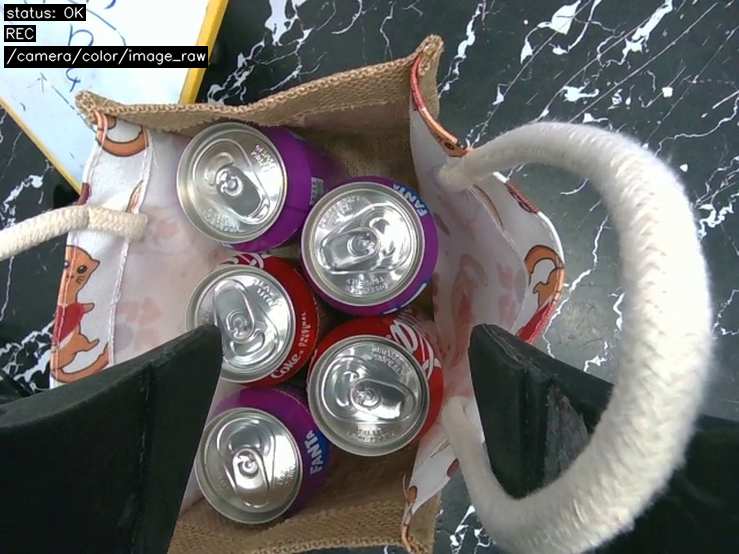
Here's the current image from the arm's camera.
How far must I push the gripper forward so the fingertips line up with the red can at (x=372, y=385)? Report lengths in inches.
0.4 inches.
